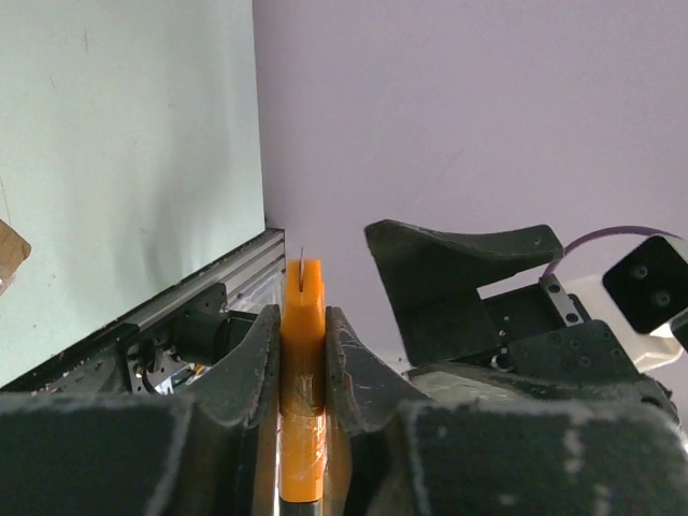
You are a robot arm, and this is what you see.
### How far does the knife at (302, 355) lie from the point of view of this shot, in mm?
That's 110 millimeters.

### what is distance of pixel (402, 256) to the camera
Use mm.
Pixel (402, 256) sits about 233 millimeters away.

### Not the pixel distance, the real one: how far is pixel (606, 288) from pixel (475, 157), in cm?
Around 45.2 centimeters.

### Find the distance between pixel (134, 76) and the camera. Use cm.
45.8 centimeters or so.

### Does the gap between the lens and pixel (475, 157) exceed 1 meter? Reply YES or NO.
NO.

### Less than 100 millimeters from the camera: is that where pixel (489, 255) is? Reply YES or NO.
NO.

